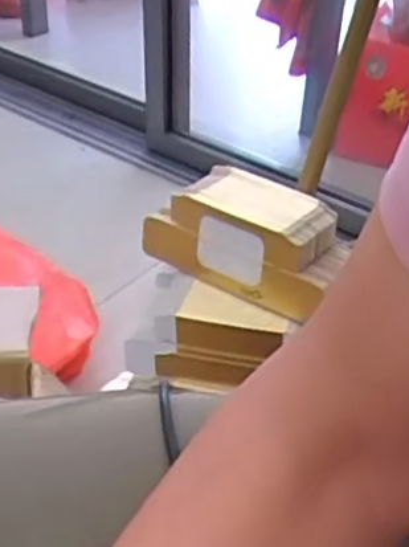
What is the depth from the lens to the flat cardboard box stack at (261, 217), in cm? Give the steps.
Edge pixels: (145, 217), (322, 294)
Actual size across the line of sight ≈ 18.5 cm
Size in the image = √((322 - 145)² + (294 - 217)²) = 193 px
Focal length ≈ 800 px
Distance = focal length × actual size / size in the image = 800 × 18.5 / 193 = 76.7 cm
